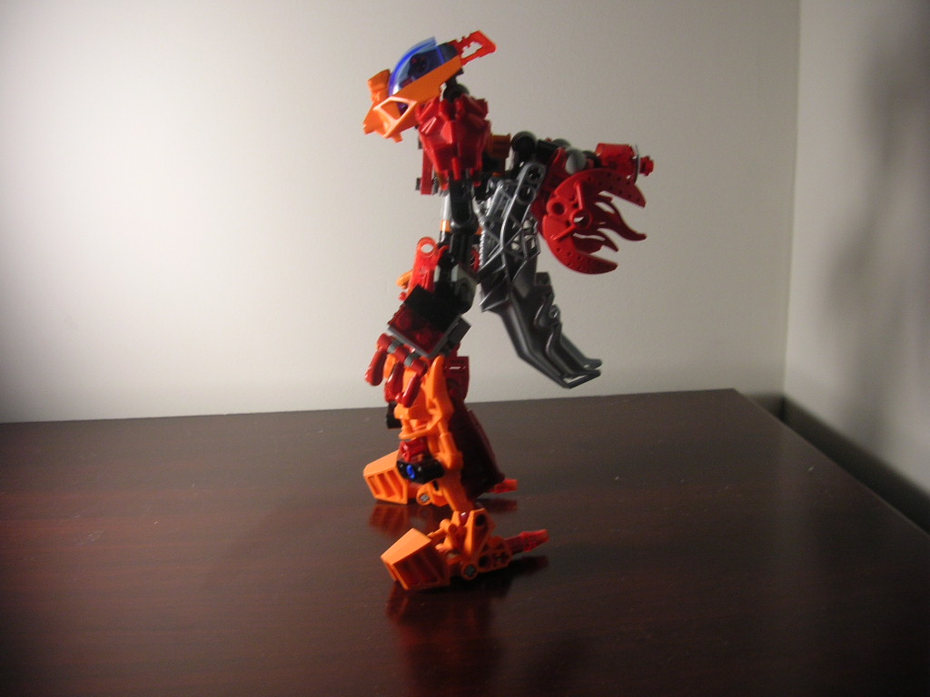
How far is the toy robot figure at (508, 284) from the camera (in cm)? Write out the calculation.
Opposite edges: (473, 31), (473, 580)
Physical size ~ 23.4 cm
Size in pixels = 580 - 31 = 549 px
Focal length ~ 940 px
Depth = focal length * physical size / size in pixels = 940 * 23.4 / 549 = 40.1 cm
